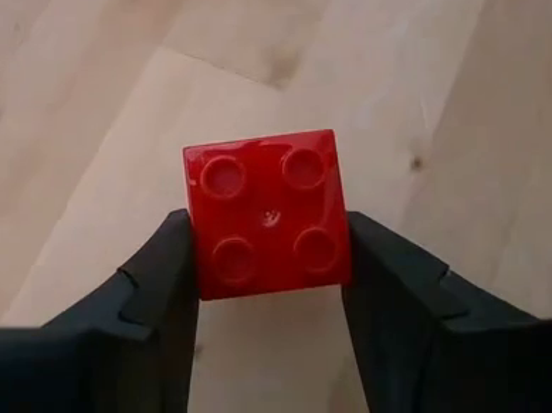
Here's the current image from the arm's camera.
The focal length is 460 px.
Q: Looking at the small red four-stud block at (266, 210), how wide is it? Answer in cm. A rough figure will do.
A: 3cm
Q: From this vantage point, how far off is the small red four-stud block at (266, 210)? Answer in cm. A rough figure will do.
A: 9cm
